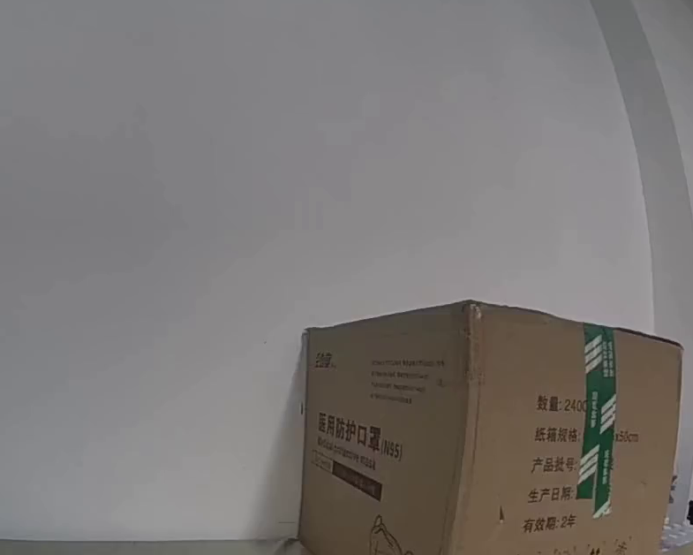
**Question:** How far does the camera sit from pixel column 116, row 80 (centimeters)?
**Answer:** 110.8 cm.

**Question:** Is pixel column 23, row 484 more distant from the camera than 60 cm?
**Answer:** Yes.

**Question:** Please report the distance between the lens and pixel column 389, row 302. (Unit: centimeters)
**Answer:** 129.3 cm.

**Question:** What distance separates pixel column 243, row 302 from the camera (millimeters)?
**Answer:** 1135 mm.

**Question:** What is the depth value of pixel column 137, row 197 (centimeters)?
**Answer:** 107.6 cm.

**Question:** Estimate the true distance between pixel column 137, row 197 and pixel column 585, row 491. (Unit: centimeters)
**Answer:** 103.8 cm.

